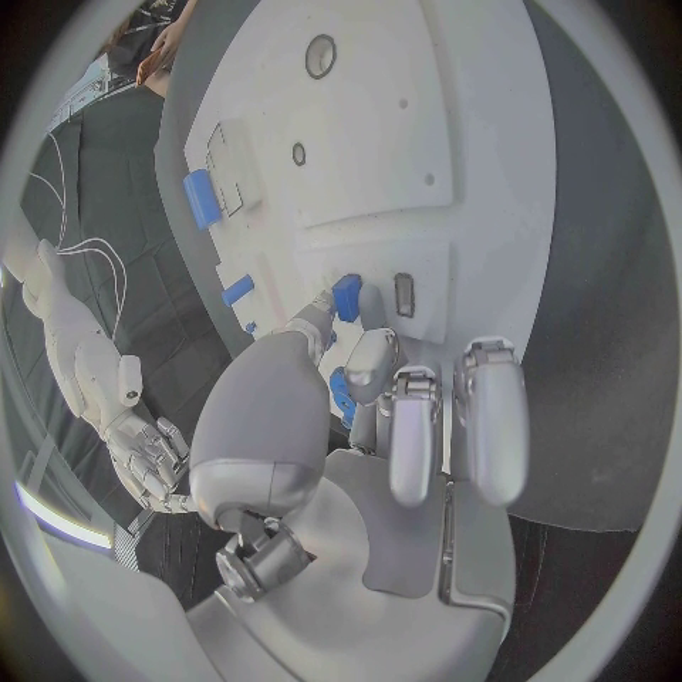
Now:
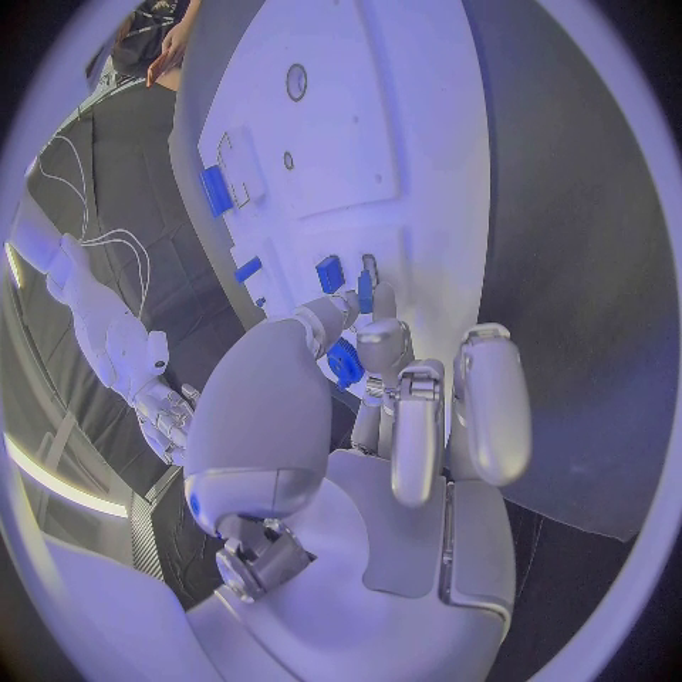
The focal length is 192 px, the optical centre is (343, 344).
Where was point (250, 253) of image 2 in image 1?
[240, 271]
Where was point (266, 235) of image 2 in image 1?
[260, 249]
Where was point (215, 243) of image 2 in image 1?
[198, 261]
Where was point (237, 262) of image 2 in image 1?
[224, 281]
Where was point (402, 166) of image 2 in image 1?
[458, 169]
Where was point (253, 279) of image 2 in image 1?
[243, 301]
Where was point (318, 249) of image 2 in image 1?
[332, 266]
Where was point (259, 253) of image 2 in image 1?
[250, 271]
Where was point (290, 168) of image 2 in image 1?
[301, 164]
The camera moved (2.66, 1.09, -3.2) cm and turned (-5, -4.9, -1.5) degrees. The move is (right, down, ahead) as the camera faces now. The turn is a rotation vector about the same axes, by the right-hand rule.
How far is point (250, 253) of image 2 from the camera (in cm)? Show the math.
Match in image 1: (240, 271)
Lens distortion: too large to triangulate
Depth by eye ~ 26.3 cm
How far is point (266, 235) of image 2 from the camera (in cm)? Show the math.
Match in image 1: (260, 249)
Lens distortion: too large to triangulate
Depth by eye ~ 21.9 cm
